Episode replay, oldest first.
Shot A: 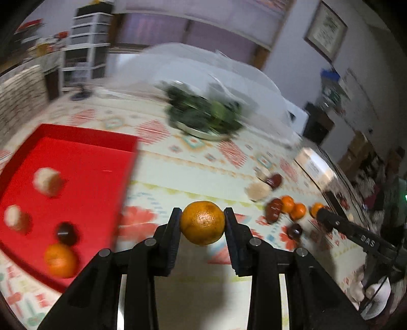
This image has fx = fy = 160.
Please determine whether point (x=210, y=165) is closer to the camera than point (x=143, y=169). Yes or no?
no
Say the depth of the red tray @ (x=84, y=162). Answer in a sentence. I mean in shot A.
Looking through the camera, the red tray @ (x=84, y=162) is about 194mm away.
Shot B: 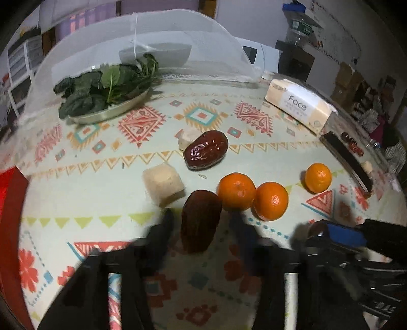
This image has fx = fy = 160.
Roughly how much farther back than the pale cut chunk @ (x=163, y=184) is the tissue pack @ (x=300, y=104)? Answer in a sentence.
The tissue pack @ (x=300, y=104) is more remote from the camera than the pale cut chunk @ (x=163, y=184) by 125mm.
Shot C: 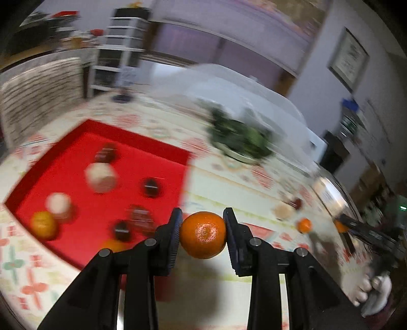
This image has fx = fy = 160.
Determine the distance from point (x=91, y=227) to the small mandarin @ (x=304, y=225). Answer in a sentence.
The 3D distance between point (x=91, y=227) and the small mandarin @ (x=304, y=225) comes to 376mm.
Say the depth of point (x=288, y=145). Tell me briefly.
Measured from the camera, point (x=288, y=145) is 508mm away.
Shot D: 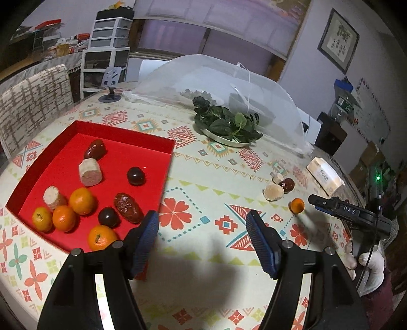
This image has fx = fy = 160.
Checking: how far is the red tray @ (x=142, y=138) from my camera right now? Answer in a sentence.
The z-distance from the camera to the red tray @ (x=142, y=138) is 275mm.
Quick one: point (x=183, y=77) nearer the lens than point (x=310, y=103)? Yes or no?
yes
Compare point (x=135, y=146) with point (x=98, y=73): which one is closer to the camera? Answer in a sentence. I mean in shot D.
Between point (x=135, y=146) and point (x=98, y=73), the one more in the foreground is point (x=135, y=146).
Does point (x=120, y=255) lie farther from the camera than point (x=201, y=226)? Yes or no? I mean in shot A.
no
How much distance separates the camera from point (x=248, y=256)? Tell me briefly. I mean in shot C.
Point (x=248, y=256) has a depth from the camera of 68mm.
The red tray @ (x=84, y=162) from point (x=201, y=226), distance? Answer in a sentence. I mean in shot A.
The red tray @ (x=84, y=162) and point (x=201, y=226) sit about 214mm from each other.
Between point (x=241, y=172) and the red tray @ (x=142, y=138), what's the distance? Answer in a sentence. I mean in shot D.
A straight line from point (x=241, y=172) to the red tray @ (x=142, y=138) would be 214mm long.
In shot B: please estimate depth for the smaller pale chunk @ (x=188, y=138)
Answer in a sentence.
Relative to the camera, the smaller pale chunk @ (x=188, y=138) sits at a depth of 166mm.
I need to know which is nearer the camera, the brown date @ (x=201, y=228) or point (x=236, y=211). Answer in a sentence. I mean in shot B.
The brown date @ (x=201, y=228) and point (x=236, y=211) differ in depth, and the closer of them is the brown date @ (x=201, y=228).
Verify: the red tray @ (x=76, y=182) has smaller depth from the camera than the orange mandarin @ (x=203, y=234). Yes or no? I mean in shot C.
no
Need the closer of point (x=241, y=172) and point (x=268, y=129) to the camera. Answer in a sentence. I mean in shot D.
Measured from the camera, the closer of point (x=241, y=172) and point (x=268, y=129) is point (x=241, y=172).
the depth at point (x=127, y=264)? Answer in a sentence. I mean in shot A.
Seen from the camera, point (x=127, y=264) lies at a depth of 62mm.
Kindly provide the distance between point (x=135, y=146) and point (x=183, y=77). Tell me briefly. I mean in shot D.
The distance separating point (x=135, y=146) and point (x=183, y=77) is roughly 350mm.
